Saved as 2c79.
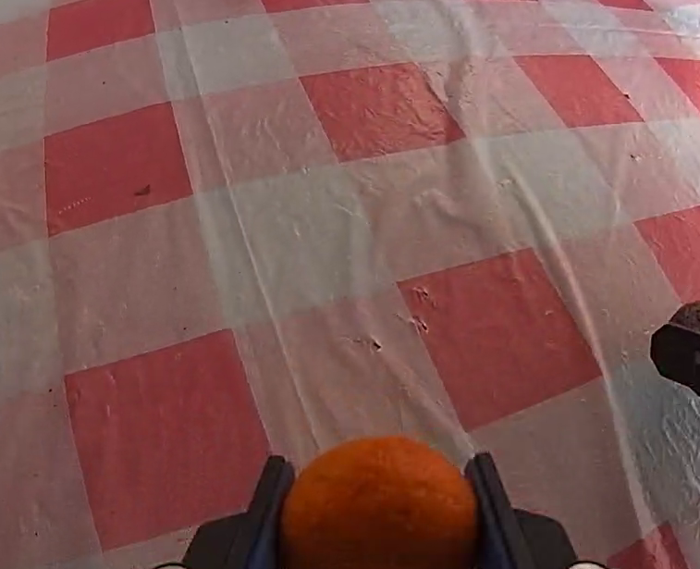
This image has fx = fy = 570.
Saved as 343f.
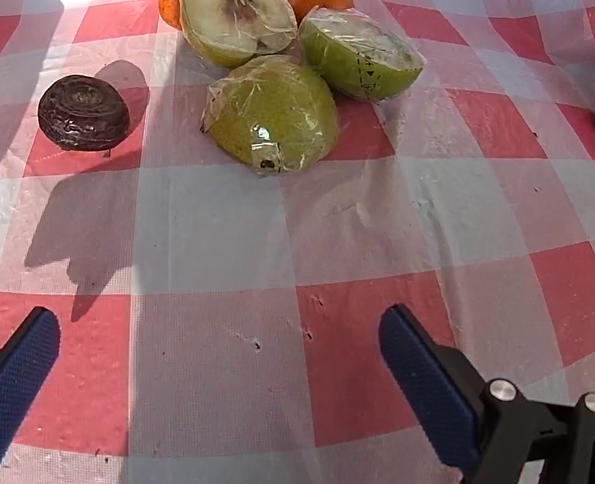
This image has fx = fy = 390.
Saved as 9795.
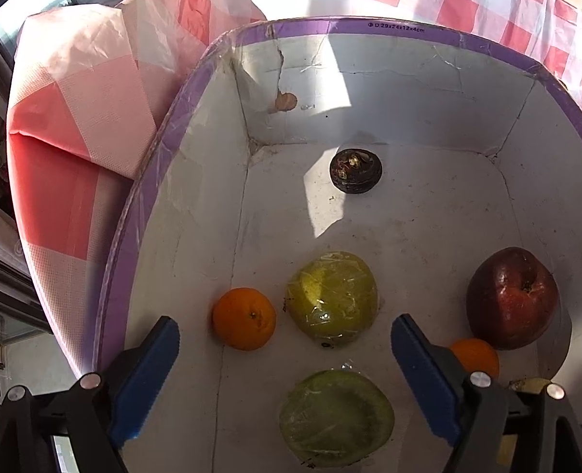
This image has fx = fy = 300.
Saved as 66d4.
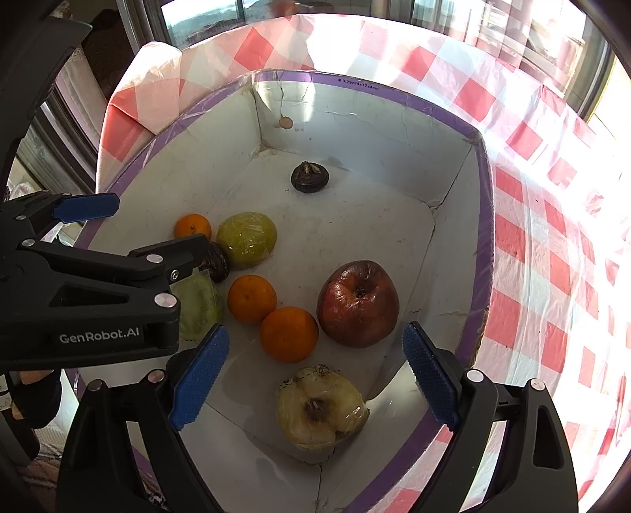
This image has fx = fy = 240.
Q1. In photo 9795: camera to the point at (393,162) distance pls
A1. The point at (393,162) has a depth from the camera of 23.5cm.

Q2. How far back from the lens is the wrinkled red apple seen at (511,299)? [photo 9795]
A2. The range from the camera to the wrinkled red apple seen at (511,299) is 13.2cm.

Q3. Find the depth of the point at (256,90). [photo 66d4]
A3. The estimated depth of the point at (256,90) from the camera is 20.9cm.

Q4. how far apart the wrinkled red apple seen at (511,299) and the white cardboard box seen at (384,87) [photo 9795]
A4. In the real scene, the wrinkled red apple seen at (511,299) and the white cardboard box seen at (384,87) are separated by 17.0cm, point to point.

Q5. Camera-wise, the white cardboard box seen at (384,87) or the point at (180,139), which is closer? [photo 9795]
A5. Of the two, the white cardboard box seen at (384,87) and the point at (180,139), the one nearest the camera is the point at (180,139).

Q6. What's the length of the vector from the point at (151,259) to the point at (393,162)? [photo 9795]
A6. The segment joining the point at (151,259) and the point at (393,162) has a length of 20.2cm.

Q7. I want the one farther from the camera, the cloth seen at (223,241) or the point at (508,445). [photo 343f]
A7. Ranking the cloth seen at (223,241) and the point at (508,445) by depth, the farther comes out as the cloth seen at (223,241).

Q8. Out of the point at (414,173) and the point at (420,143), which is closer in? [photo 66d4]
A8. Of the point at (414,173) and the point at (420,143), the lower depth value goes to the point at (420,143).

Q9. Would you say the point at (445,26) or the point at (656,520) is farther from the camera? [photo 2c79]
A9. Of the point at (445,26) and the point at (656,520), the more distant from the viewpoint is the point at (445,26).

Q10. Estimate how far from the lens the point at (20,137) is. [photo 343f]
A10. The depth of the point at (20,137) is 14.4cm.

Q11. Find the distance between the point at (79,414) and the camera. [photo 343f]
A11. The camera sees the point at (79,414) at a depth of 9.7cm.

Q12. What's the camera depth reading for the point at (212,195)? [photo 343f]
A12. Looking through the camera, the point at (212,195) is about 14.4cm away.

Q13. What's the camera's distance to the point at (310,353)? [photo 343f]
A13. The camera is separated from the point at (310,353) by 12.1cm.

